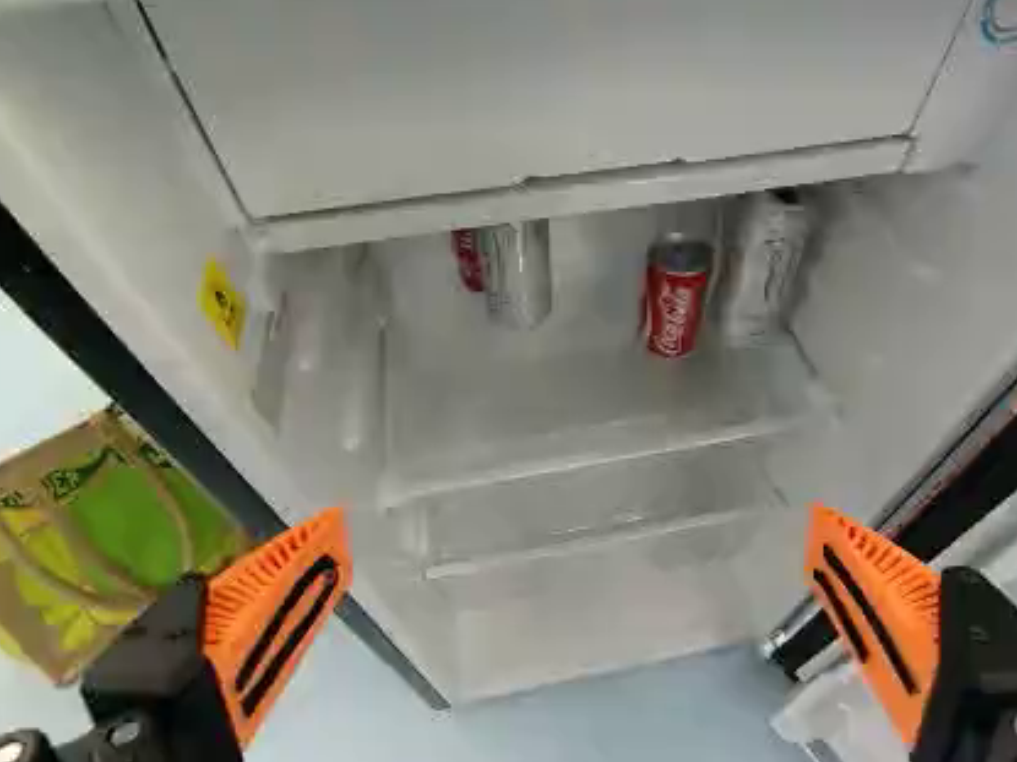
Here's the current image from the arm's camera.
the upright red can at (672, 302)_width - 5.4 cm
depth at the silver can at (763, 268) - 47.5 cm
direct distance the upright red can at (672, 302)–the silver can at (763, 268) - 7.7 cm
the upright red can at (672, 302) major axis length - 10.7 cm
